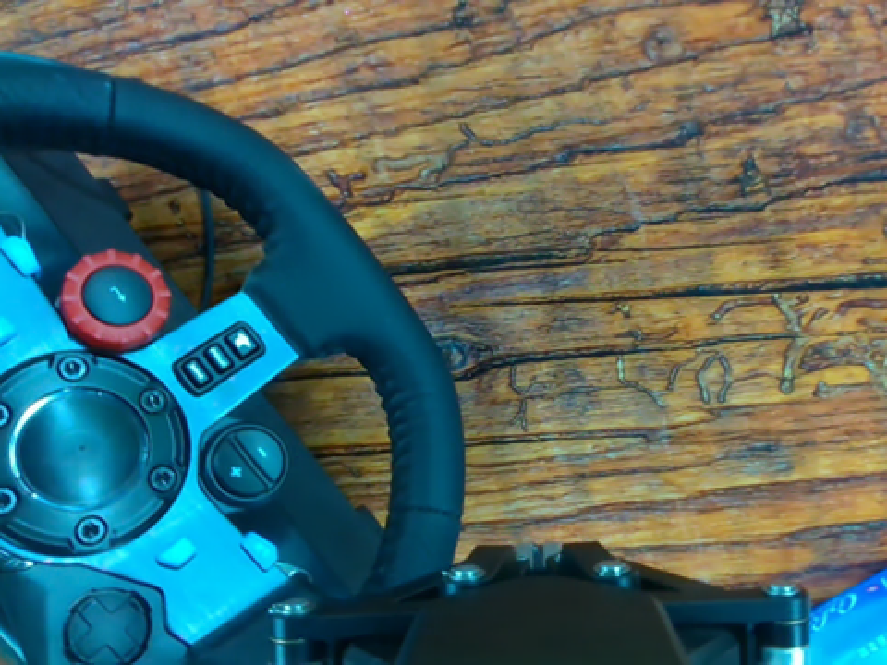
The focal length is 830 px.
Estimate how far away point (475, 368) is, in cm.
44.4
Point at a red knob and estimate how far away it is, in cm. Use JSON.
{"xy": [117, 296], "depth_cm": 29.7}
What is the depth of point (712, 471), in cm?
44.6
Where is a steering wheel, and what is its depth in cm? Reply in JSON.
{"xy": [26, 104], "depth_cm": 29.0}
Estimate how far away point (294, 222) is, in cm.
33.4
